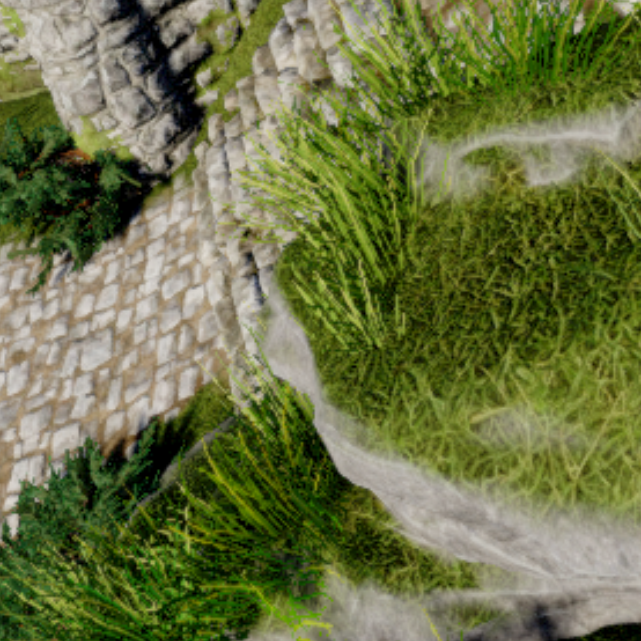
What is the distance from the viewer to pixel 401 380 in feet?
8.96

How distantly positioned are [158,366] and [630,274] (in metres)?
6.14

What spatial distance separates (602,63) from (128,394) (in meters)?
6.17

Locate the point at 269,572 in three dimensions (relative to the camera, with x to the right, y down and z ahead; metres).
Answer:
(-0.23, 1.22, 3.72)

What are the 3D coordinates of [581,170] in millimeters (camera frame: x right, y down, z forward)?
(1059, -610, 2875)

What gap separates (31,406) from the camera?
8.58m

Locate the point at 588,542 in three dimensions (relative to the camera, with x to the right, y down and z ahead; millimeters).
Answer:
(860, 698, 2332)

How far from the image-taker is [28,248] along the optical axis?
10.4 m

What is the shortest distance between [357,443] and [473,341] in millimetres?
592

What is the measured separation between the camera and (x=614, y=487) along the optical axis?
2.27m

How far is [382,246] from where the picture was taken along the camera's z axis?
3525mm

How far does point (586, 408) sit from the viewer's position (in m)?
2.29

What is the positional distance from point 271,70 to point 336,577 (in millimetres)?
6775

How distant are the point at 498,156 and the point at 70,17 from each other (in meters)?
7.46

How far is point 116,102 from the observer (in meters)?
9.37

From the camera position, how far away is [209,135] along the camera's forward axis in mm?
9560

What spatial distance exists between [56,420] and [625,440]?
7140 mm

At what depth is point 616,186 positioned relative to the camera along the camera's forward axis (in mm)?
2814
